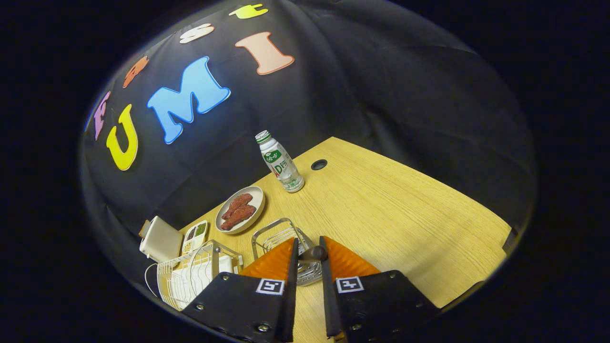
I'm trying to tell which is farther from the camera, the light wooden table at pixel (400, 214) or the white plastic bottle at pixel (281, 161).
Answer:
the white plastic bottle
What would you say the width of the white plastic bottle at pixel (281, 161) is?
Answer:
5.9 centimetres
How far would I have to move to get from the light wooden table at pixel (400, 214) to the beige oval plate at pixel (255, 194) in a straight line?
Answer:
41.6 centimetres
